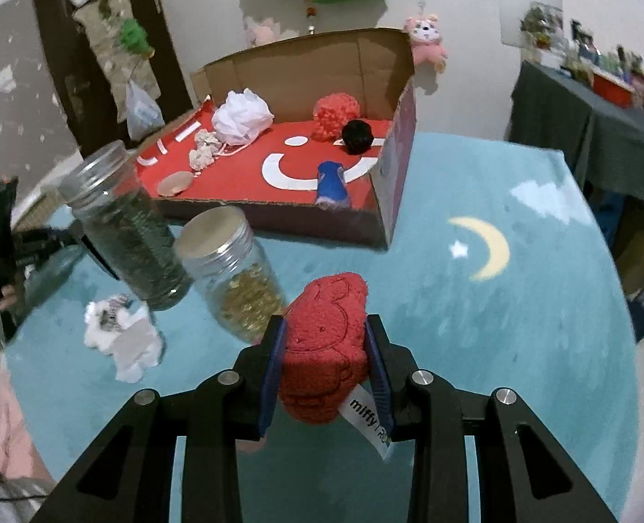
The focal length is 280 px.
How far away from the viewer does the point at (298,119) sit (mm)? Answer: 414
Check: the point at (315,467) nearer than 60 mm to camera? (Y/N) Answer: N
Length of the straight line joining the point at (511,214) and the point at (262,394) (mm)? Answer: 239
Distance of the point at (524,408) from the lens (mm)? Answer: 56
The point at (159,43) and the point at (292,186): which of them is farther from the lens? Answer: point at (159,43)
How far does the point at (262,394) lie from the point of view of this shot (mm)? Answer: 77
